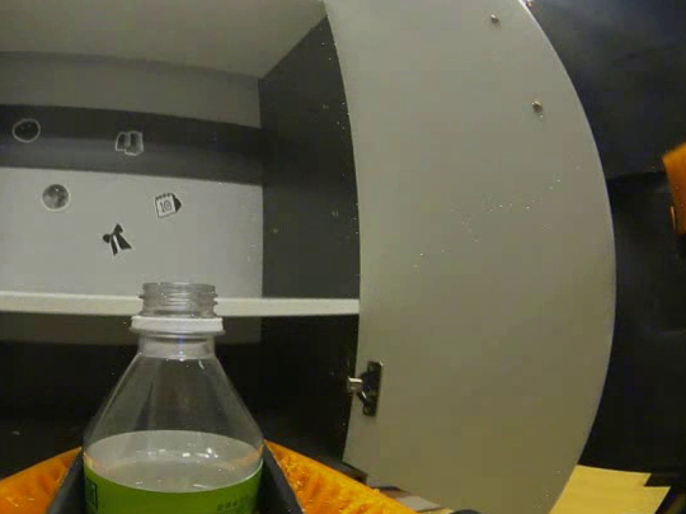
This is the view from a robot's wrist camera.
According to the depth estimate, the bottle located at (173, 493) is 3.3 inches from the camera.
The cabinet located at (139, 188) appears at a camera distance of 20.4 inches.
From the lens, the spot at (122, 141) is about 19.9 inches away.
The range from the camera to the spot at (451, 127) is 13.0 inches.
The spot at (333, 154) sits 18.9 inches from the camera.
